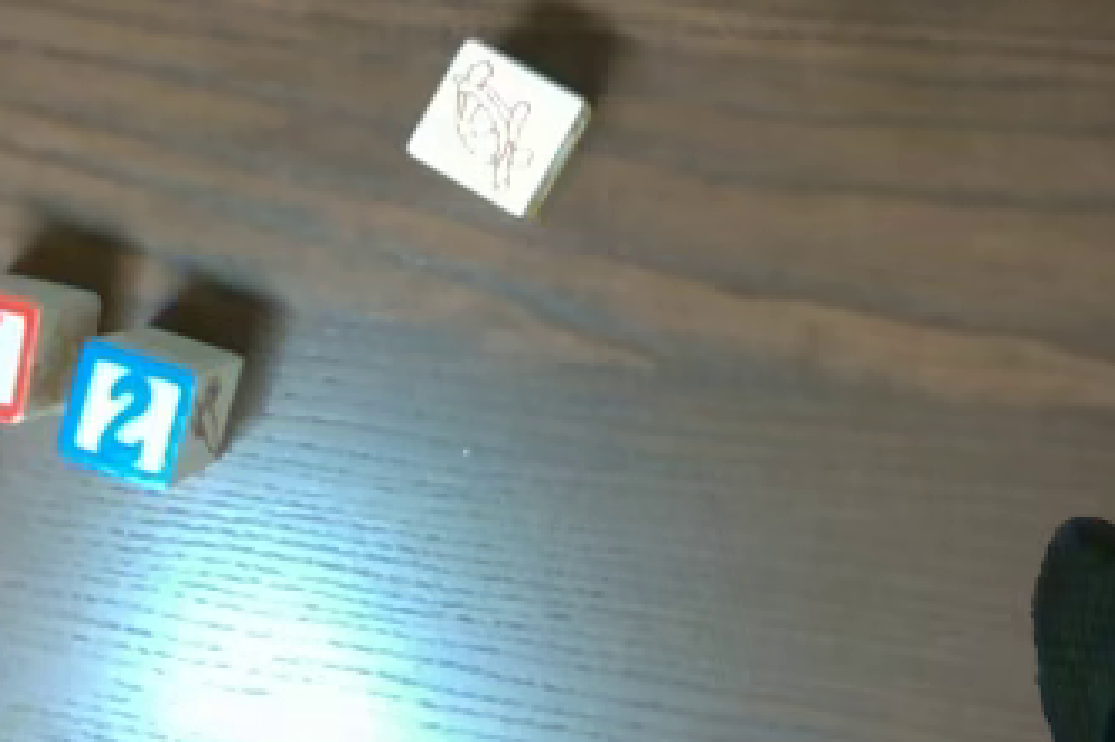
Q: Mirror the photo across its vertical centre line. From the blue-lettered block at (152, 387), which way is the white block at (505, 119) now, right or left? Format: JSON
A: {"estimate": "left"}
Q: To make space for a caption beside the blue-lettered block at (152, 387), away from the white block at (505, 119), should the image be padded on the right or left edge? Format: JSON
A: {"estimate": "left"}
